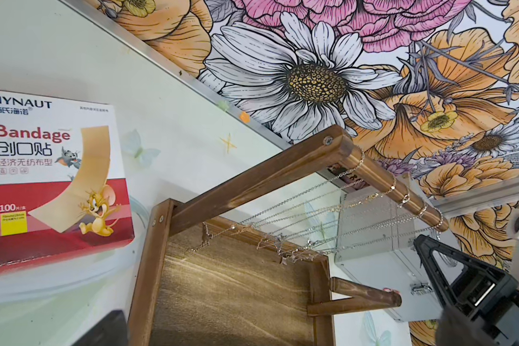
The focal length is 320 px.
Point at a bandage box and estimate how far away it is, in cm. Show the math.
Pixel: (51, 205)
Edges: (45, 96), (54, 261)
Size in the image = sqrt((54 - 45)**2 + (261 - 96)**2) = 165 px
Real size ~ 13.3 cm
Depth = focal length * real size / size in the image = 320 * 13.3 / 165 = 25.8 cm
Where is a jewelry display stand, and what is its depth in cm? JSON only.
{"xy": [232, 305], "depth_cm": 39.9}
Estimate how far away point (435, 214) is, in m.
0.340
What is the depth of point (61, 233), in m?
0.253
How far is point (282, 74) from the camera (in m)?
0.507
